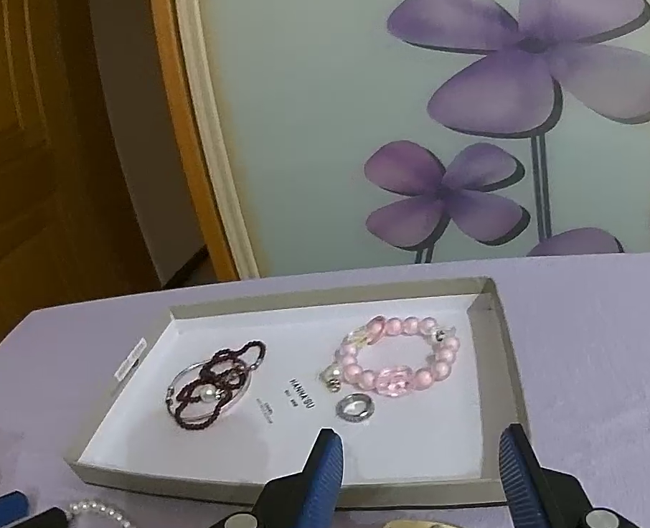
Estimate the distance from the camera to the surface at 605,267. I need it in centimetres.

35.1 cm.

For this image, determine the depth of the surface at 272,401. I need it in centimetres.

29.3 cm.

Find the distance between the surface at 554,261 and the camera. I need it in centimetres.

38.1 cm.

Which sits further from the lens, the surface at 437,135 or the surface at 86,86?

The surface at 86,86.

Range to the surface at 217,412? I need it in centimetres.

28.8 cm.

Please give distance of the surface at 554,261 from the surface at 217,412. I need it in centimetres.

32.6 cm.

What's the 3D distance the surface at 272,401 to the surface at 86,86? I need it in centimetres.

184.3 cm.

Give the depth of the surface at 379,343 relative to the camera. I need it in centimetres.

32.1 cm.

